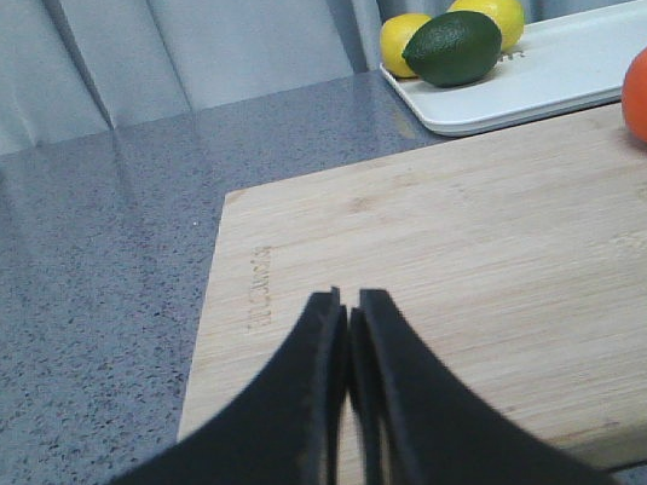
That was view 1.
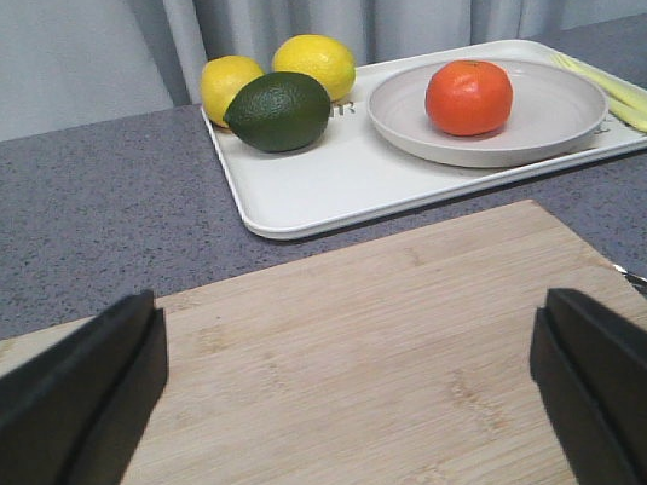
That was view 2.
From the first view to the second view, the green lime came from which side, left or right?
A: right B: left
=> A
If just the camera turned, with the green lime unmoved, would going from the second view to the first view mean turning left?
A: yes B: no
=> A
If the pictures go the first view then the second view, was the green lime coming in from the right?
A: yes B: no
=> A
